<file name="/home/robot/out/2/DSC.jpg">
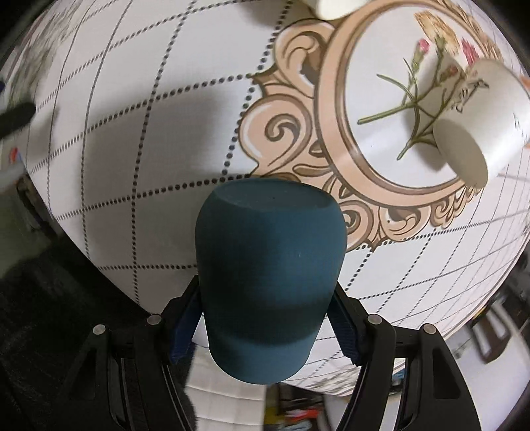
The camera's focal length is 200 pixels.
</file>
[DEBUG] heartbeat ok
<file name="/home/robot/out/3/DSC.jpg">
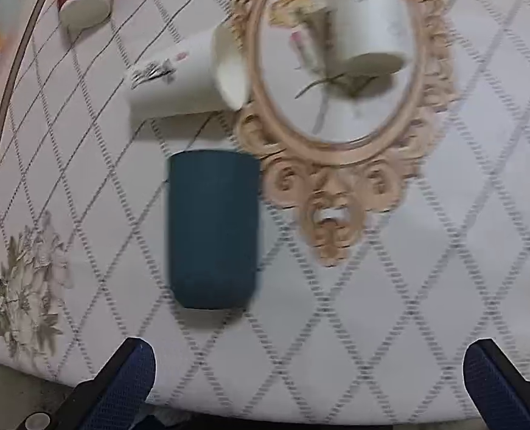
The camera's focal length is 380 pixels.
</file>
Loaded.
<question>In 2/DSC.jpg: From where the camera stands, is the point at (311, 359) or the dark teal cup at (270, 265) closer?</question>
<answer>dark teal cup at (270, 265)</answer>
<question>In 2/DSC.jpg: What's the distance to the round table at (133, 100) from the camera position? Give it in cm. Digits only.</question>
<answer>9.4</answer>
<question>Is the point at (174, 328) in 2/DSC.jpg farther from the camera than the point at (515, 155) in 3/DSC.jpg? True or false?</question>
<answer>false</answer>
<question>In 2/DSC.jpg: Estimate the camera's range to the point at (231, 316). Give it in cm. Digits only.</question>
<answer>8.6</answer>
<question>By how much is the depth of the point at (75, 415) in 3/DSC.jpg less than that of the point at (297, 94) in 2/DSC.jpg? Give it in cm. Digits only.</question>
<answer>2.8</answer>
